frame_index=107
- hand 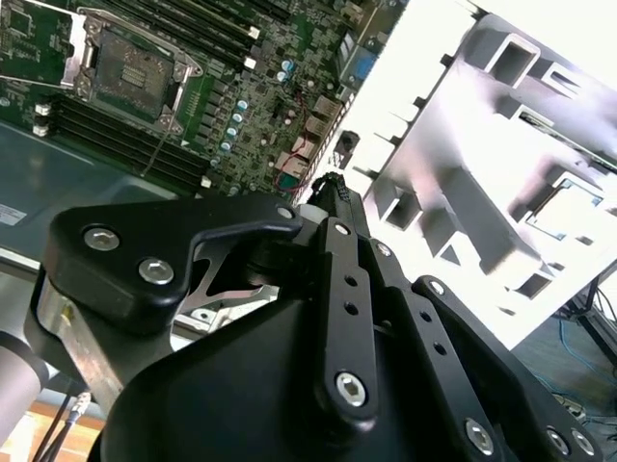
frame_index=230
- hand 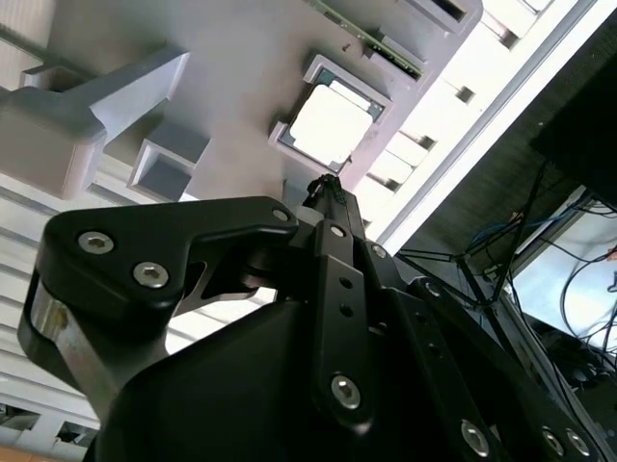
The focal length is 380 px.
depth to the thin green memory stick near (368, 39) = 20.9 centimetres
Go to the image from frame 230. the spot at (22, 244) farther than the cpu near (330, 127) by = 7.4 centimetres
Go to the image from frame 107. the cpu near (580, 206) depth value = 36.4 centimetres
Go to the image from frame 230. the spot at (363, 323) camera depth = 8.5 centimetres
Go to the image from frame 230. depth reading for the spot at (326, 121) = 24.2 centimetres
